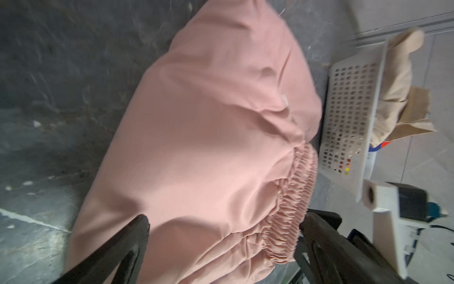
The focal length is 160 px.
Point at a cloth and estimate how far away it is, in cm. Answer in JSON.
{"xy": [407, 42], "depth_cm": 28.1}
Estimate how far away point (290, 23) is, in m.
0.258
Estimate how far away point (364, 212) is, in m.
0.578
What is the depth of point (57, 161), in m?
0.104
